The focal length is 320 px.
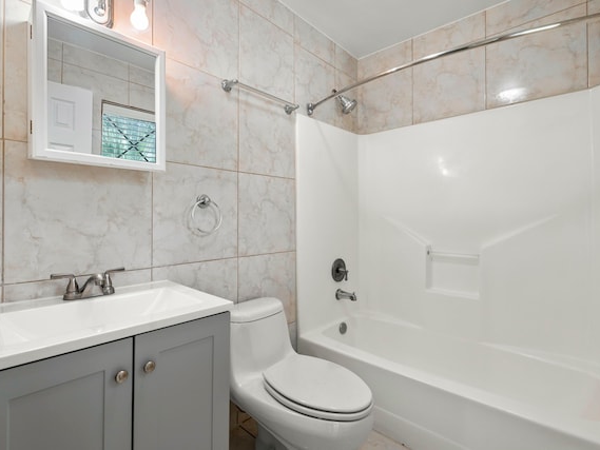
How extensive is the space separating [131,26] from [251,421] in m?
2.05

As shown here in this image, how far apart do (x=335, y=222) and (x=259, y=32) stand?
1.28 metres

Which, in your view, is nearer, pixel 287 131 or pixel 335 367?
pixel 335 367

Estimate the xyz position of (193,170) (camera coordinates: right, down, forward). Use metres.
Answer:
(-0.50, -0.26, 1.48)

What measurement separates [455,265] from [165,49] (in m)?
2.05

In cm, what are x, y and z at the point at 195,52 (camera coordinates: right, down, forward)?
(-50, -82, 149)

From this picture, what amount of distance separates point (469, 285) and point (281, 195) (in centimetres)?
132

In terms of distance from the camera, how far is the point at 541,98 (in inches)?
71.6

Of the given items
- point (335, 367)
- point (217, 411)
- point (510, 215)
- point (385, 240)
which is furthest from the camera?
point (385, 240)

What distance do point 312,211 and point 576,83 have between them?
159 cm

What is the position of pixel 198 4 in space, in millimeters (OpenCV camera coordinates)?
(-486, -1056, 1503)

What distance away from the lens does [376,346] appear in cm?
230

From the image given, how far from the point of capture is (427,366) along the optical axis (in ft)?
6.90

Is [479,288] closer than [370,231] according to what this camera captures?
Yes

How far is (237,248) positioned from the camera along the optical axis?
169cm

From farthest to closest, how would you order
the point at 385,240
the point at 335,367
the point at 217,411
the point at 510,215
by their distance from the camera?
the point at 385,240
the point at 510,215
the point at 335,367
the point at 217,411

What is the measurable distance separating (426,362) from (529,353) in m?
0.58

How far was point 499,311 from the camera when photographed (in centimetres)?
193

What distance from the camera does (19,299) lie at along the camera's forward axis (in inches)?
40.6

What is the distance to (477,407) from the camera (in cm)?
136

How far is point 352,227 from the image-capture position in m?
2.46

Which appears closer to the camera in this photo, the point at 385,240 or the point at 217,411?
the point at 217,411

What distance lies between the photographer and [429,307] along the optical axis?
2.18 m
